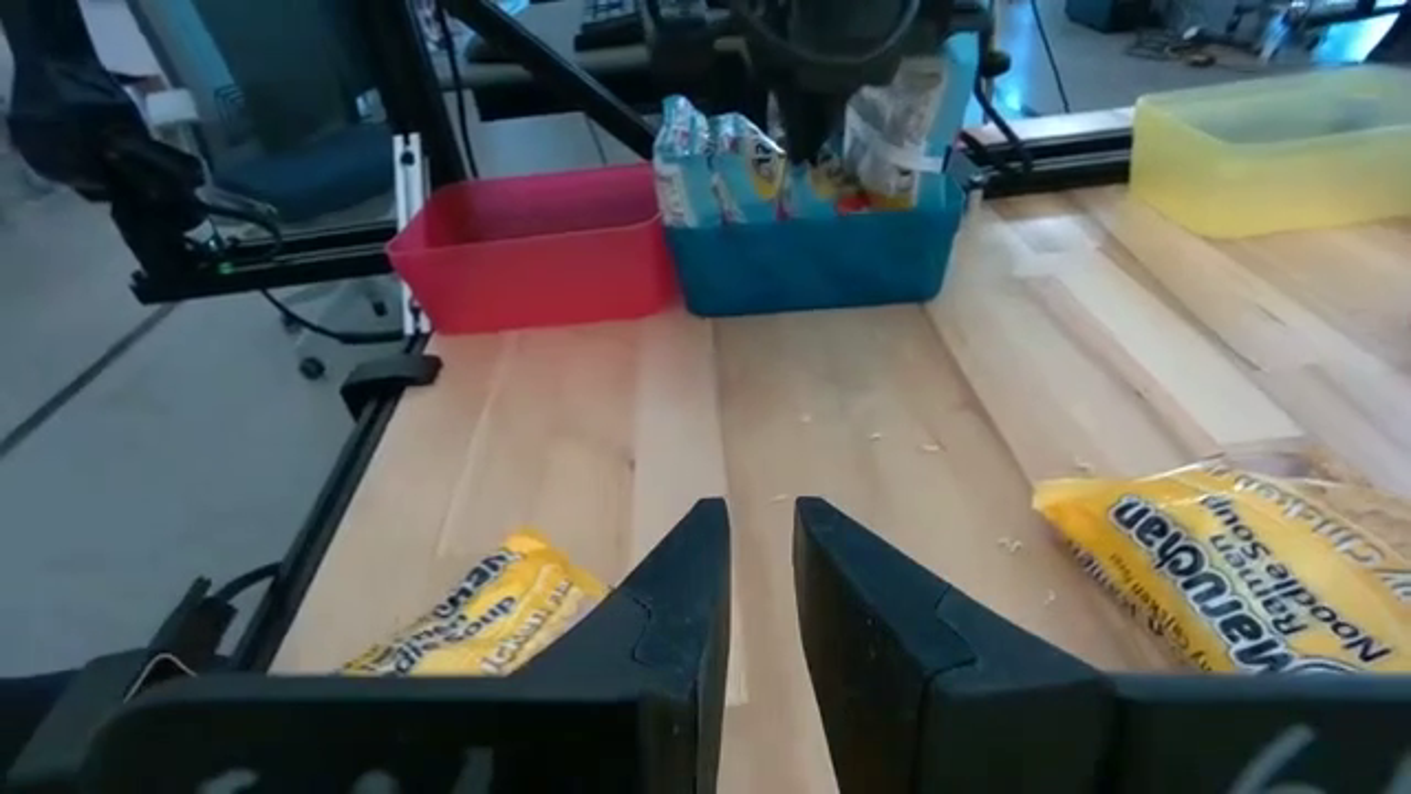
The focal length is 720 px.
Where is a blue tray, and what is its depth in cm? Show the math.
Location: (854, 261)
Edge pixels: (683, 285), (954, 237)
Size in pixels = √((954 − 683)² + (285 − 237)²) = 275 px
Actual size ≈ 17.2 cm
Depth = focal length × actual size ÷ size in pixels = 720 × 17.2 ÷ 275 = 45.0 cm
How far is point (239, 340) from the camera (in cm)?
228.8
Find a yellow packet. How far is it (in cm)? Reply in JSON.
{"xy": [525, 594], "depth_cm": 26.5}
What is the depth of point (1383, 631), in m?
0.212
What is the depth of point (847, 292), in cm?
46.3
